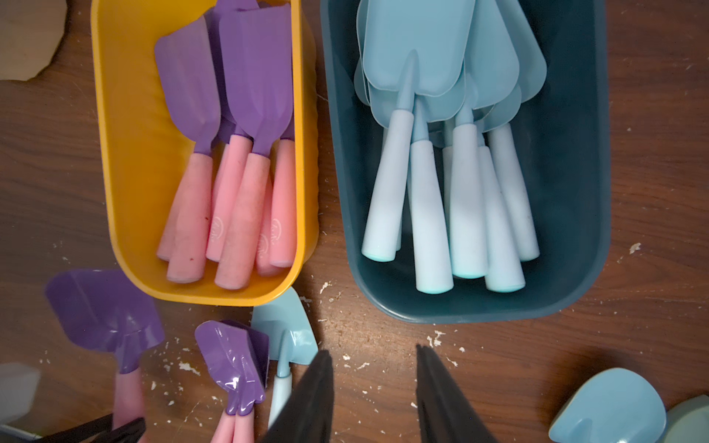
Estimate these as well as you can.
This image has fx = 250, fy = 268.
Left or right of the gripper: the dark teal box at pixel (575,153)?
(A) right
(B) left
(A)

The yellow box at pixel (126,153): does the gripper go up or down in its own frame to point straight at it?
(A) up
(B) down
(A)

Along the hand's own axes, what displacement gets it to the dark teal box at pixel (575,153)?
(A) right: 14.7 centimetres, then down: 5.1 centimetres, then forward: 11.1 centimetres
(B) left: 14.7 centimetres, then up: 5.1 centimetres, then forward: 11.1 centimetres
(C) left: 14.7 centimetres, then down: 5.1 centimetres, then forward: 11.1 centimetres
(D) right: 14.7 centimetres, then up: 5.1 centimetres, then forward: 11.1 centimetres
(D)

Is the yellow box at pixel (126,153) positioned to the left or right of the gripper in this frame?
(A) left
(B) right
(A)

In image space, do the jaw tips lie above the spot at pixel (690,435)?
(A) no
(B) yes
(B)

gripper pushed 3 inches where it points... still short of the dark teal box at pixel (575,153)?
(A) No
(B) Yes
(B)

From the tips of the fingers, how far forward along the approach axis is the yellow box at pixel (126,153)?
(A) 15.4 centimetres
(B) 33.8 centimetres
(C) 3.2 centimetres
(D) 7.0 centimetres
(A)

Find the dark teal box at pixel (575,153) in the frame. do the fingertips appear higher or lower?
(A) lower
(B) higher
(A)

